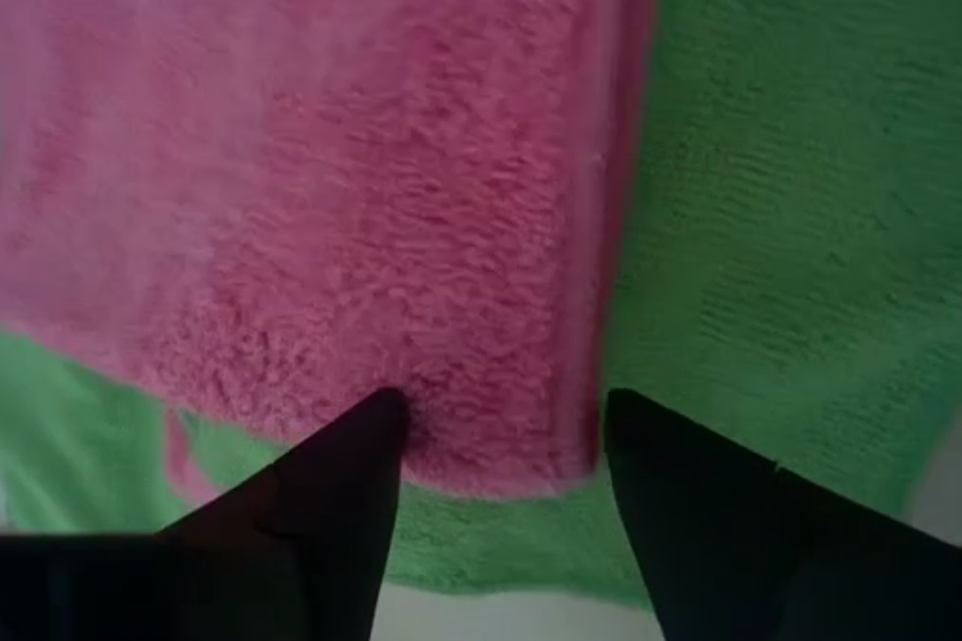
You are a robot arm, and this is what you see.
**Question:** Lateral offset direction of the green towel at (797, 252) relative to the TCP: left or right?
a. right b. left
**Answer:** a

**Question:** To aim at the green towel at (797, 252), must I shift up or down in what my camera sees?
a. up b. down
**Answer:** a

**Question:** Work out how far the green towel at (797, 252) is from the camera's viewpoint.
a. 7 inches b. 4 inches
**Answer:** b

